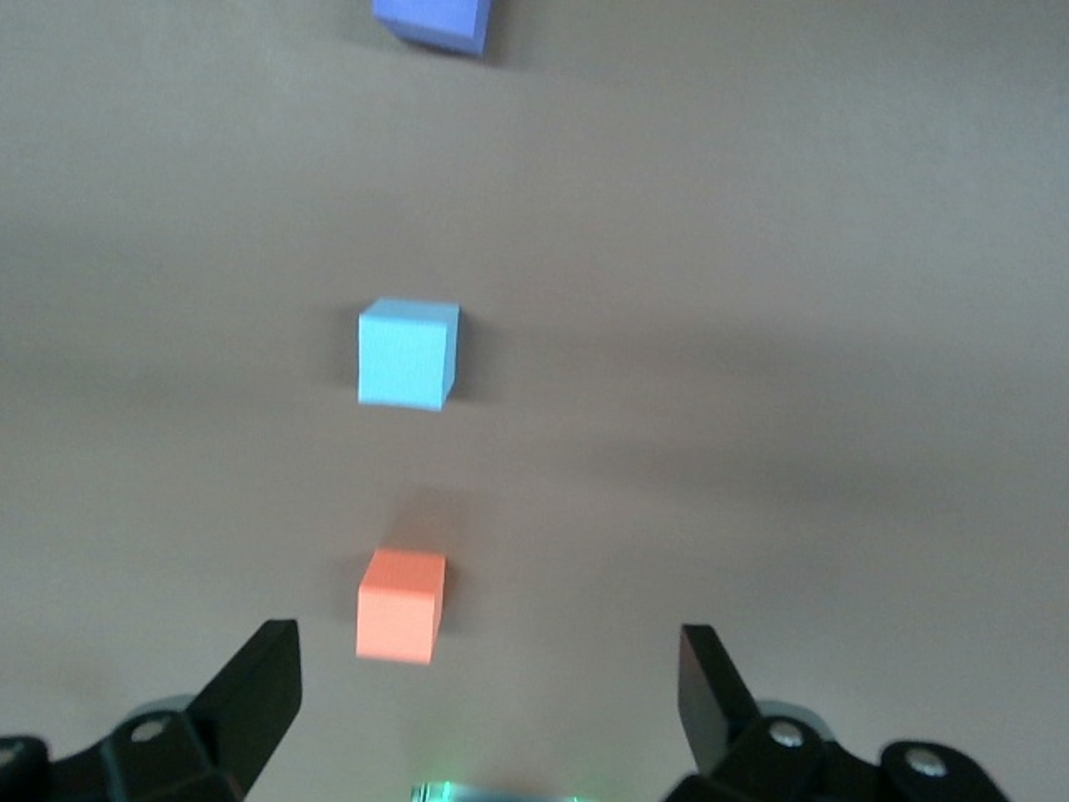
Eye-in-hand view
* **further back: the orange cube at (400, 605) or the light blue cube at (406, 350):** orange cube
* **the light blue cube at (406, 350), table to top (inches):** 2.6
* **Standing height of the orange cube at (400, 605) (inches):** 2.3
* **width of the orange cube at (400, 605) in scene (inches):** 2.5
